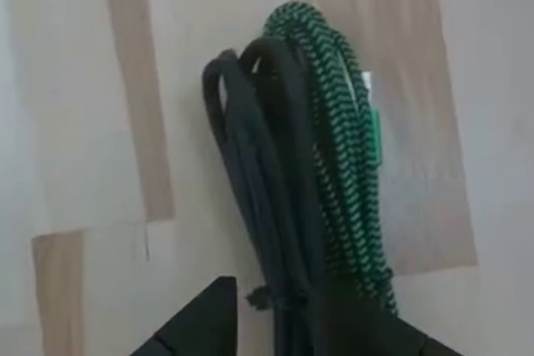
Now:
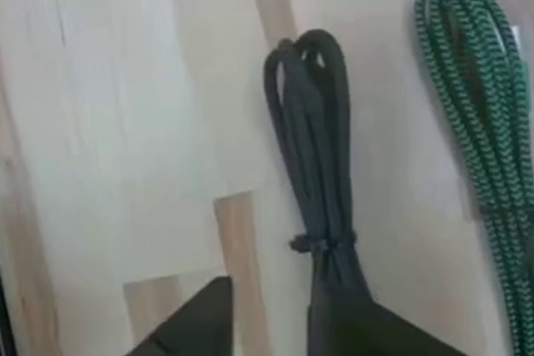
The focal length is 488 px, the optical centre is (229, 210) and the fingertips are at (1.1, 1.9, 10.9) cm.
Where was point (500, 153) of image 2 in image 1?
[347, 210]
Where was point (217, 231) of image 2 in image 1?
[33, 276]
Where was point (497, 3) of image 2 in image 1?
[348, 42]
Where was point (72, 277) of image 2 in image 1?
out of view
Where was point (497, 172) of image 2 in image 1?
[343, 232]
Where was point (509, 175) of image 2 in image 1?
[355, 236]
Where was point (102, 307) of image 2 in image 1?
out of view
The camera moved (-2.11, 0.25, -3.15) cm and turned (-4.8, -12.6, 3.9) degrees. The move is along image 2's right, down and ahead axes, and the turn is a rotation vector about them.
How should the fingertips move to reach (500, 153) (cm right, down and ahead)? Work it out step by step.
In image 1: (347, 210)
Lens distortion: too large to triangulate
Estimated depth ~ 15.8 cm
Right of the camera = (x - centre x) * depth / focal length = (500 - 229) * 15.8 / 488 = 8.8 cm
Down from the camera = (y - centre y) * depth / focal length = (153 - 210) * 15.8 / 488 = -1.8 cm
From the fingertips = (right, down, depth) - fingertips = (8.8, -1.8, 15.8) - (1.1, 1.9, 10.9) = (7.7, -3.7, 4.9) cm
Is that point where the fingertips would close? no
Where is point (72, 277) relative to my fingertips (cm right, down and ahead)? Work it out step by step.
In image 1: out of view, so can't triangulate
Estimated depth ~ 20.0 cm
Right of the camera = (x - centre x) * depth / focal length = (72 - 229) * 20.0 / 488 = -6.4 cm
Down from the camera = (y - centre y) * depth / focal length = (277 - 210) * 20.0 / 488 = 2.7 cm
From the fingertips = (right, down, depth) - fingertips = (-6.4, 2.7, 20.0) - (1.1, 1.9, 10.9) = (-7.5, 0.8, 9.1) cm
Is that point where the fingertips would close? no
